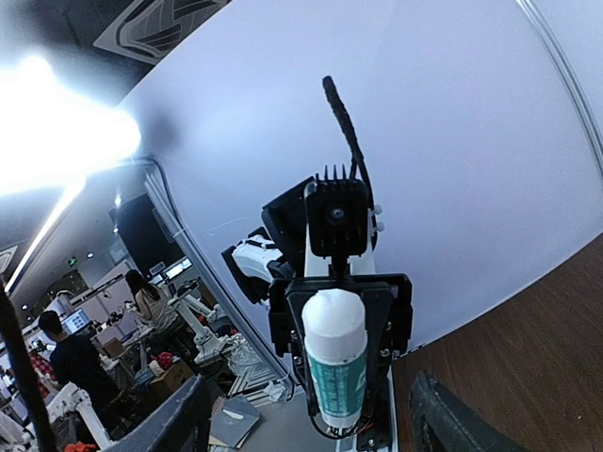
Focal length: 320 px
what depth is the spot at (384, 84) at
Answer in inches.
24.3 inches
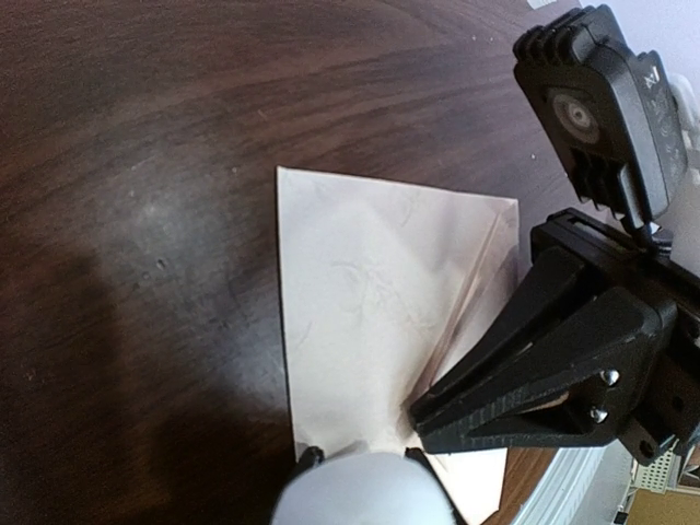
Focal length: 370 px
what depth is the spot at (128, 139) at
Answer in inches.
2.7 inches
